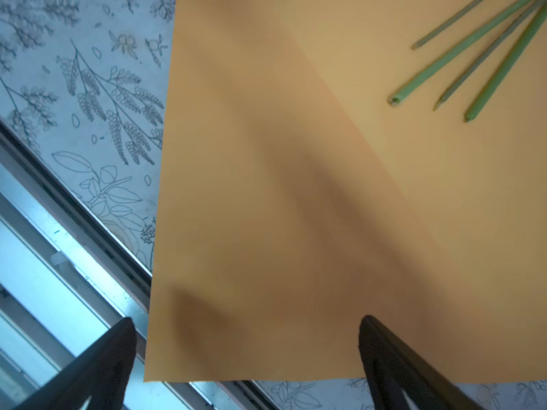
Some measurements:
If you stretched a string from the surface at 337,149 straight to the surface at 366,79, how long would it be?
Approximately 5 cm.
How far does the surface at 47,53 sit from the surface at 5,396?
It comes to 16 cm.
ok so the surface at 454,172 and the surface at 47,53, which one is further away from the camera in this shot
The surface at 454,172 is further.
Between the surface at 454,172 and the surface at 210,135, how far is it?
Approximately 16 cm.
